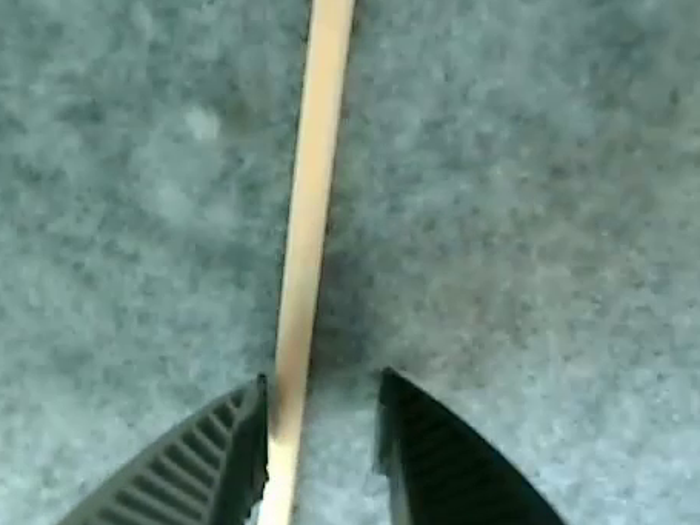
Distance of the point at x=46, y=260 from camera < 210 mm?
yes
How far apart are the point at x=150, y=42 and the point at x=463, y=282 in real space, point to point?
70 mm
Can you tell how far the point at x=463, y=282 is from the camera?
132 mm
